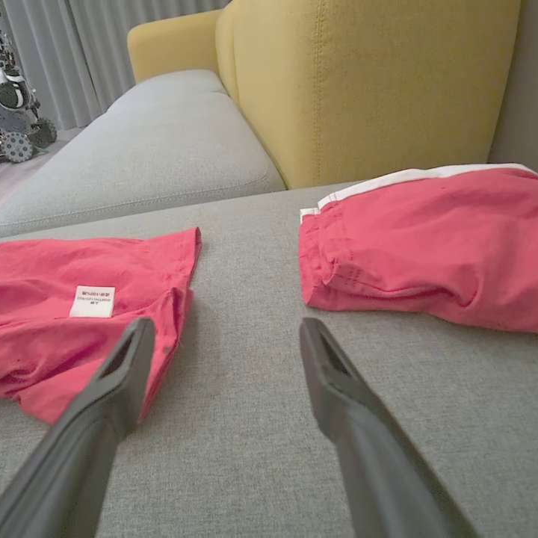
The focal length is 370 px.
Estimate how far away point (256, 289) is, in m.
0.28
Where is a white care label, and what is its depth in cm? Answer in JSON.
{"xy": [93, 301], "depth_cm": 25.5}
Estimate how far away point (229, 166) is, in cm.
66.9
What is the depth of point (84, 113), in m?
3.39
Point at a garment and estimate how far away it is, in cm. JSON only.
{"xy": [449, 241], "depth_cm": 24.0}
